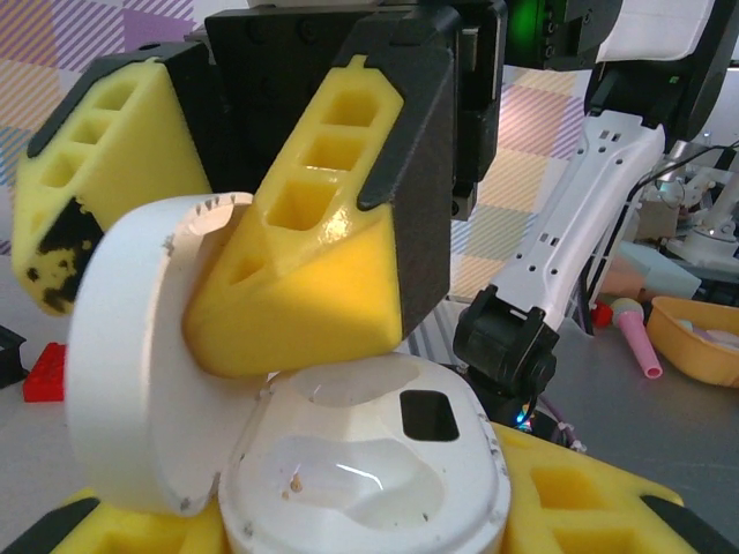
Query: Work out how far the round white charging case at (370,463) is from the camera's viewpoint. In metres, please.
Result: 0.061 metres
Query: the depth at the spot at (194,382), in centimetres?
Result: 6.2 centimetres
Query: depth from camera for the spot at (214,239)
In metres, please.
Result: 0.066 metres
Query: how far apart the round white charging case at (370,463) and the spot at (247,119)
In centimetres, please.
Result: 11.2 centimetres
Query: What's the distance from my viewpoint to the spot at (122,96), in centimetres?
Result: 11.0 centimetres
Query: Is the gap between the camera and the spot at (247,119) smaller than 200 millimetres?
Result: yep
